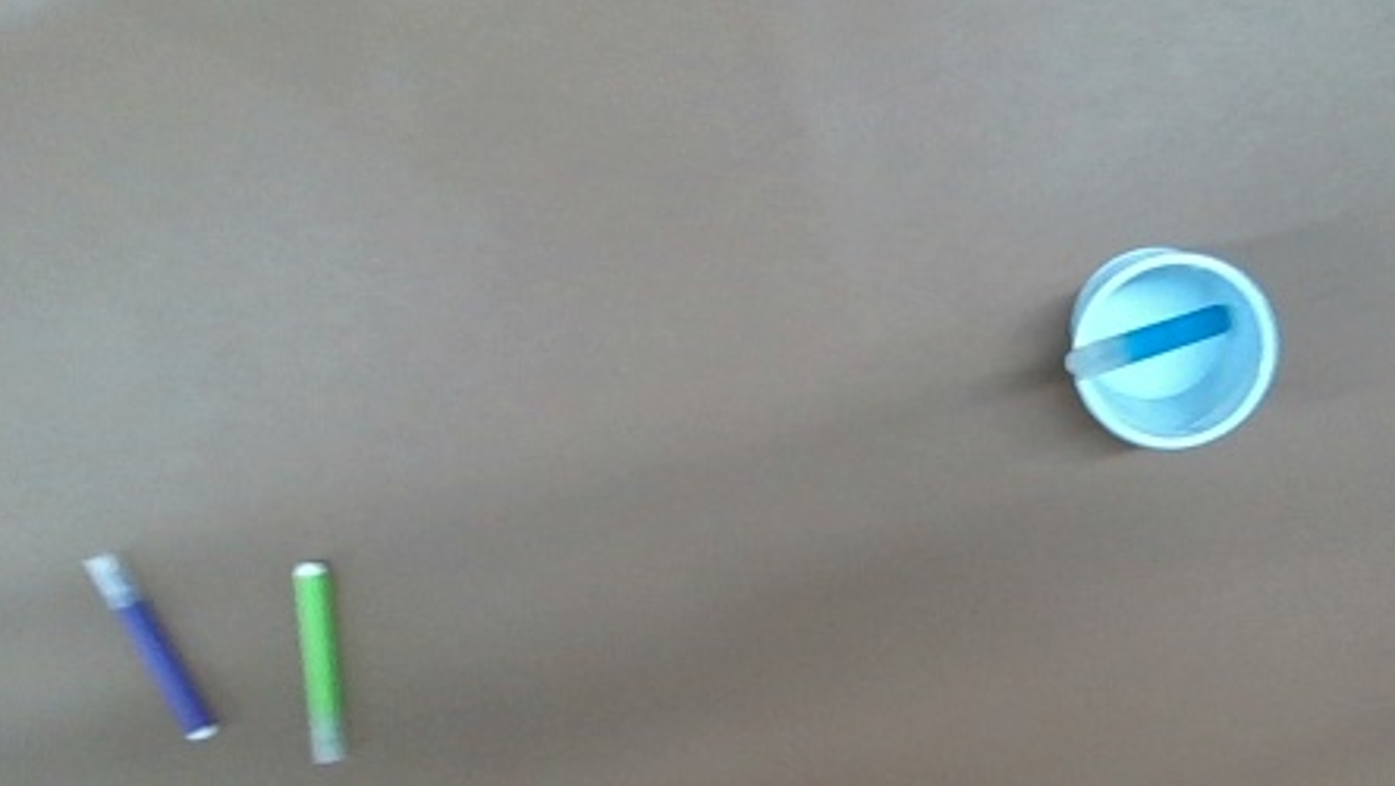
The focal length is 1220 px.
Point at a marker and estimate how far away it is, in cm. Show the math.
Position in the image: (174, 677)
Opposite edges: (99, 556), (207, 737)
Size in the image = sqrt((207 - 99)^2 + (737 - 556)^2) = 211 px
Real size: about 13.3 cm
Depth = focal length * real size / size in the image = 1220 * 13.3 / 211 = 76.9 cm
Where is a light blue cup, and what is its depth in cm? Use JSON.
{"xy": [1186, 394], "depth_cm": 64.3}
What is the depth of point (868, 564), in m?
0.705
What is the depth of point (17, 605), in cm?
78.7
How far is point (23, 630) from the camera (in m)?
0.791
